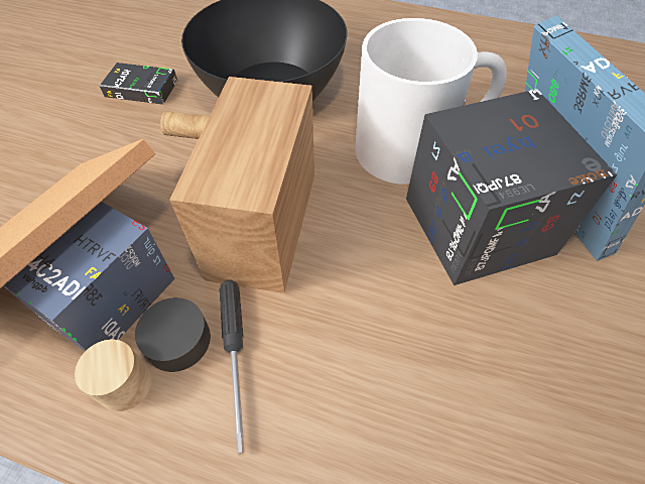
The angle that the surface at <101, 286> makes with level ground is 90°.
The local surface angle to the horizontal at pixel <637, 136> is 74°.
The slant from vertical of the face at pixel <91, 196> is 36°.
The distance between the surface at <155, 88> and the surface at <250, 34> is 4.0 inches.
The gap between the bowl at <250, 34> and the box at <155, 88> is 1.6 inches.
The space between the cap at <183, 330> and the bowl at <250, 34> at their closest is 6.3 inches.
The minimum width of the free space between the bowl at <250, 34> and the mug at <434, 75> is 1.1 inches.
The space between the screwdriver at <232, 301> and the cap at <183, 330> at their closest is 0.3 inches.
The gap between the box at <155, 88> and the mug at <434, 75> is 7.0 inches.
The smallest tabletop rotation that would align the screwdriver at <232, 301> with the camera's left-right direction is 80°.
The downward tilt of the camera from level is 55°.
